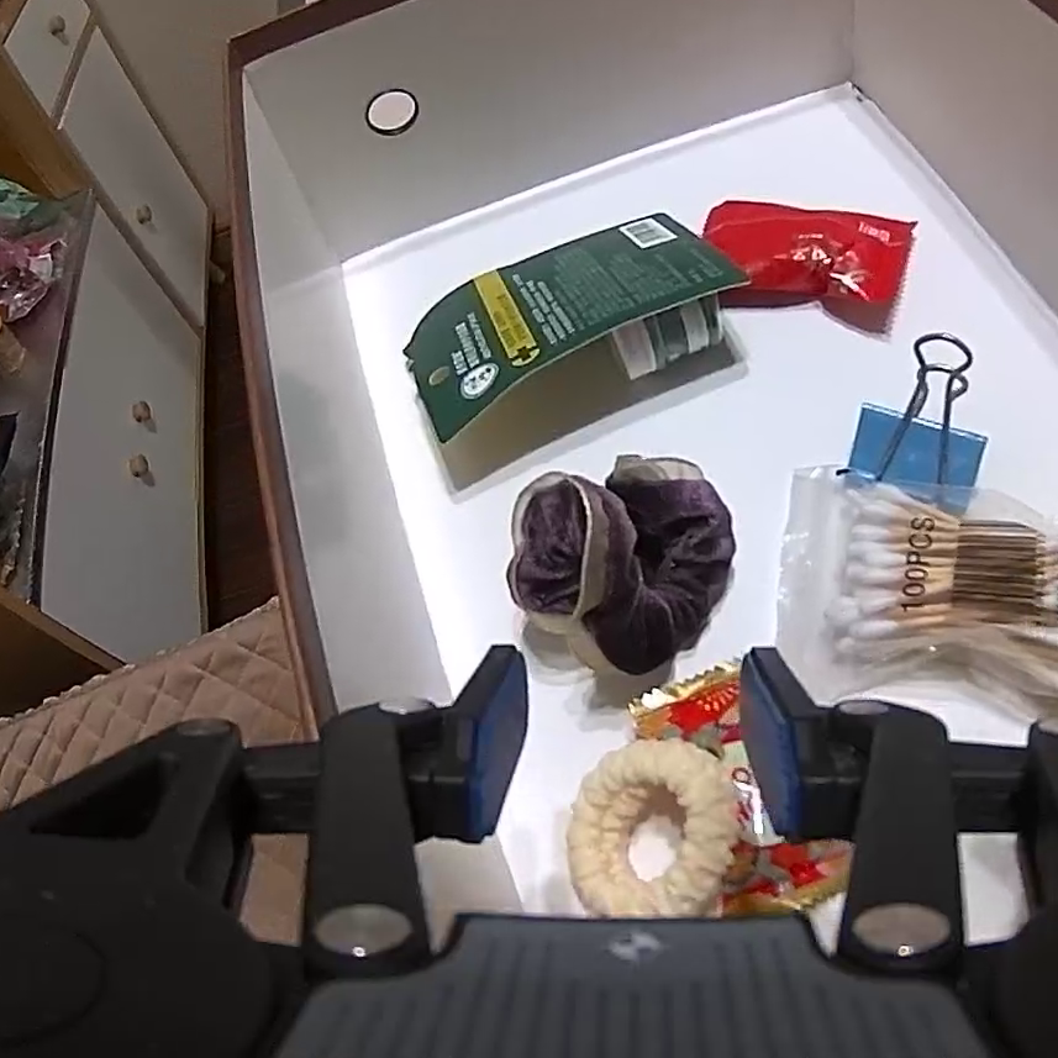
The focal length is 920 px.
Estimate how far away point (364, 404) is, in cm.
31.0
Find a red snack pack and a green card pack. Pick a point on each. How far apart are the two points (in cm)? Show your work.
Red snack pack: at (791, 251), depth ≈ 30.9 cm
Green card pack: at (641, 284), depth ≈ 29.2 cm
Offset in the image plane ≈ 5.4 cm
Depth offset = 30.9 - 29.2 = 1.7 cm
Straight-line distance = √(offset in the image plane² + depth offset²) = √(5.4² + 1.7²) = 5.7 cm
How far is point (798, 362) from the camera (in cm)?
30.8
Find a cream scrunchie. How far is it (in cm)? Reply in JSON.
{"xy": [606, 814], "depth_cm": 21.9}
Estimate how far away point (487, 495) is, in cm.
29.6
